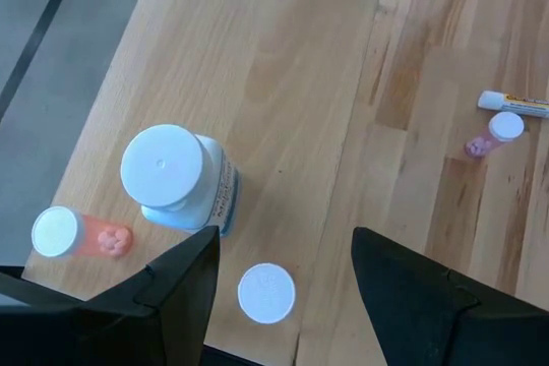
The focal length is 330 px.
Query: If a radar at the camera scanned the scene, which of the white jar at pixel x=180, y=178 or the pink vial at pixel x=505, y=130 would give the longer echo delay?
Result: The pink vial
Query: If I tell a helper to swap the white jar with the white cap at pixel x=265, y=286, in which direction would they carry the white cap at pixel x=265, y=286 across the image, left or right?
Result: Left
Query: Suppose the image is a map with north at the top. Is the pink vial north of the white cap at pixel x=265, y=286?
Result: Yes
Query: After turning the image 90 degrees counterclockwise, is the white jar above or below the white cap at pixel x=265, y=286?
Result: Below
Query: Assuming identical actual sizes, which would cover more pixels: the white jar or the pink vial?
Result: The white jar
